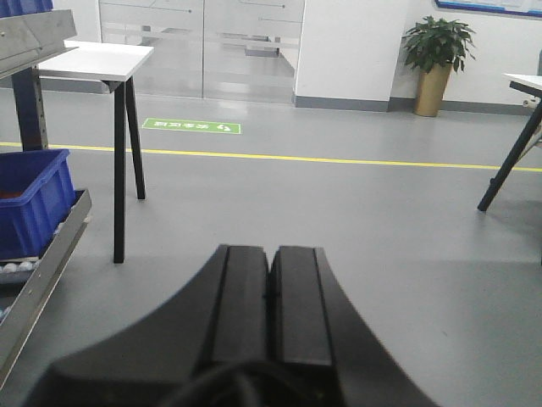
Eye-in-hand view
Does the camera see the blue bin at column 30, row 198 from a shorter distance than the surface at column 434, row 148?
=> yes
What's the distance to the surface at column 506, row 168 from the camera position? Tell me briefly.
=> Its depth is about 2.18 m.
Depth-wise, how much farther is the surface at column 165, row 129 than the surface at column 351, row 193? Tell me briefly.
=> About 0.74 m further away.
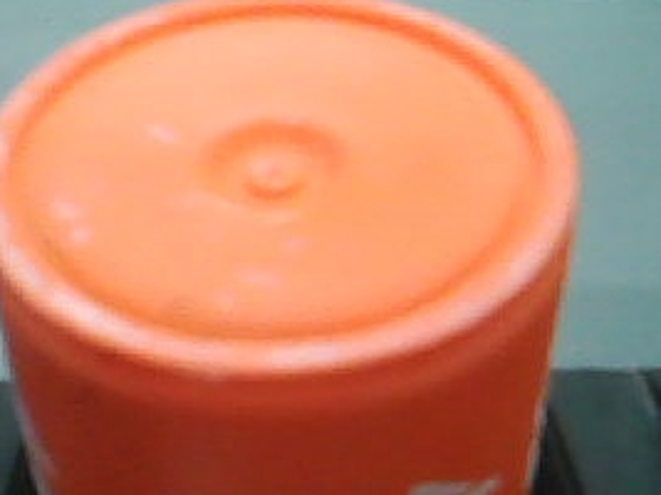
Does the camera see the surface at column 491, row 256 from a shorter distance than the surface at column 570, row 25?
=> yes
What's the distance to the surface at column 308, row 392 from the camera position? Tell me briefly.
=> Its depth is about 0.08 m.
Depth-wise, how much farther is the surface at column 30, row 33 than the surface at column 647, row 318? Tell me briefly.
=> About 0.66 m further away.
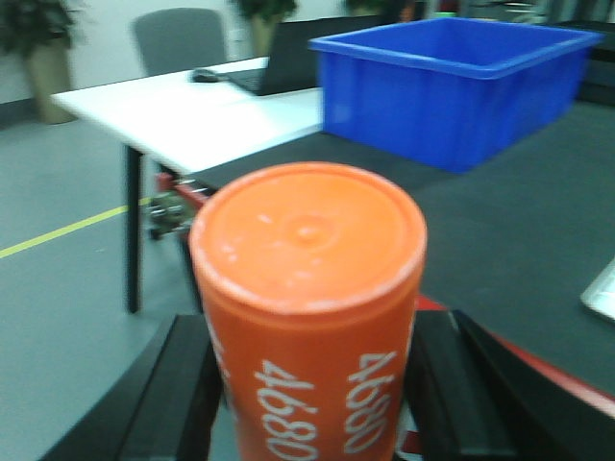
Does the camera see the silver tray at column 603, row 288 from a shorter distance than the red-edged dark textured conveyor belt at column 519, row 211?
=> yes
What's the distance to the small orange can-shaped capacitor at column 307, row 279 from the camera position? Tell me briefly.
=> Its depth is about 0.08 m.
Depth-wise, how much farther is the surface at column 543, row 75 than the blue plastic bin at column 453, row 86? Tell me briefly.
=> About 0.13 m further away.
